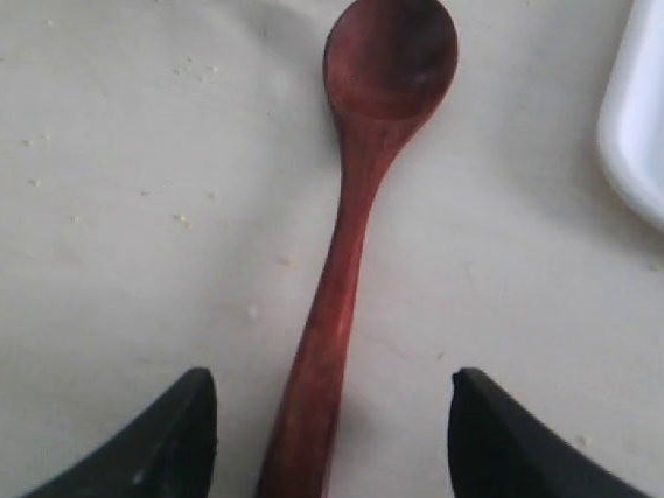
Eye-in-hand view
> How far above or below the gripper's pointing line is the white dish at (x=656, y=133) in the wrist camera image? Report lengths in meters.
up: 0.043 m
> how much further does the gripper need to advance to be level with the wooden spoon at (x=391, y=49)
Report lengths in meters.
about 0.103 m
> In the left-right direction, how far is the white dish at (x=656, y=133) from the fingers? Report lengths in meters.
right: 0.104 m
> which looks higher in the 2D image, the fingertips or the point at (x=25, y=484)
the fingertips
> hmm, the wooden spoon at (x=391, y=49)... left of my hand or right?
right
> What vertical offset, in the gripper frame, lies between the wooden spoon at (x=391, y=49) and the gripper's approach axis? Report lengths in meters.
up: 0.069 m
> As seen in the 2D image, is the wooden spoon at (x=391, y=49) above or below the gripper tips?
above
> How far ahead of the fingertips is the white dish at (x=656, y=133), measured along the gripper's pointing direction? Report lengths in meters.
about 0.086 m
